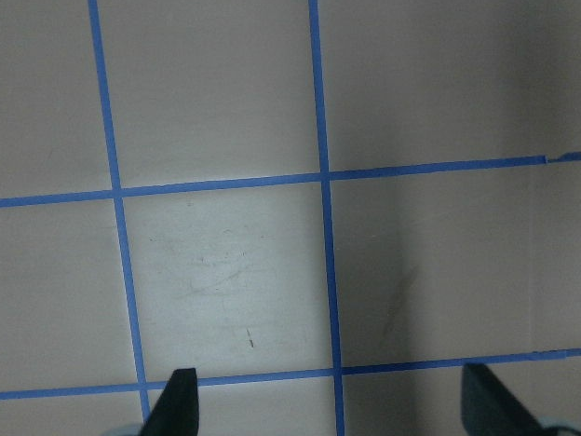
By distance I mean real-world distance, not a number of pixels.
From the spot at pixel (521, 181) to the spot at pixel (548, 197) it is 39 mm.
The z-distance from the camera to the spot at pixel (554, 17) is 471 mm.
The spot at pixel (196, 47) appears at a camera distance of 474 mm.
The segment joining the spot at pixel (554, 17) and the spot at pixel (536, 182) has a length of 181 mm.
